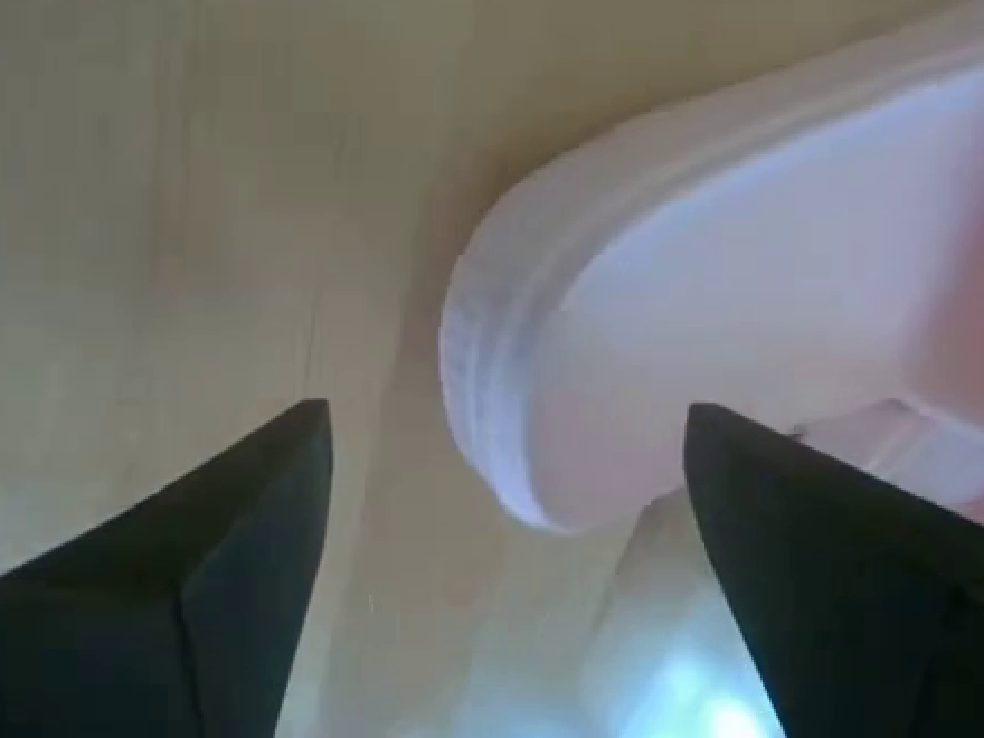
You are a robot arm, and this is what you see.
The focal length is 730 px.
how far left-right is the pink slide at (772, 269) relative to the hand right: 6 cm
